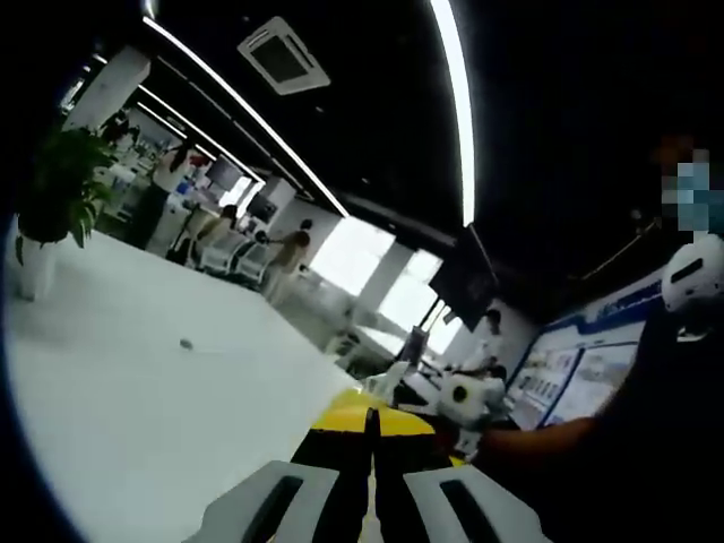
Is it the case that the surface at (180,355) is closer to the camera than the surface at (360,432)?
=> No
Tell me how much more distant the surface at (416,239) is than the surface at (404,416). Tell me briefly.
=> That's about 4.81 meters.
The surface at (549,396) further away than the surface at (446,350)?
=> No
